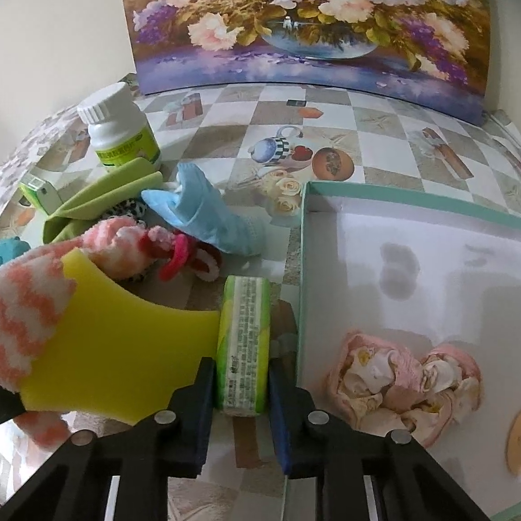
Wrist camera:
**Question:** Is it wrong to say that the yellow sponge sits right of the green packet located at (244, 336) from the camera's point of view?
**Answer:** yes

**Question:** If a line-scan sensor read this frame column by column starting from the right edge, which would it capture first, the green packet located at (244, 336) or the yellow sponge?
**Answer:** the green packet

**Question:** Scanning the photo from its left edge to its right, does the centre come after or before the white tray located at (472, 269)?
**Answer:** before

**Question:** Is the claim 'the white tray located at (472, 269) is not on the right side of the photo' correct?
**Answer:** no

